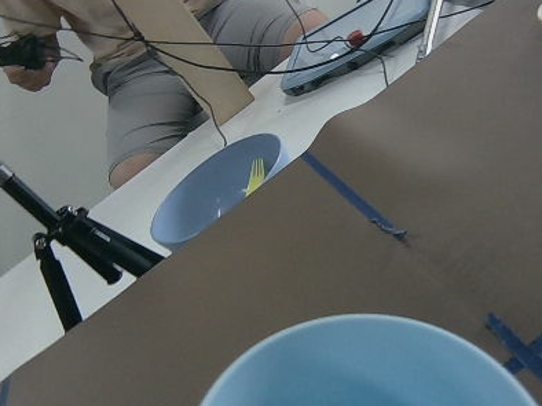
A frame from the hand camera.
Question: Work out how far the point at (538, 154) is from the camera's viewpoint. Use centimeters. No need to be exact. Format: JSON
Answer: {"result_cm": 45}

Question: Work out how far the point at (145, 95) is from the camera's viewpoint. Use centimeters. No need to be exact. Format: JSON
Answer: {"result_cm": 151}

Question: Work out how far the point at (541, 117) is from the camera's viewpoint. Use centimeters. No need to be exact. Format: JSON
Answer: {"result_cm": 48}

Question: Work out how far the point at (172, 204) is from the camera's viewpoint. Use centimeters. No need to be exact. Format: JSON
Answer: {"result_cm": 84}

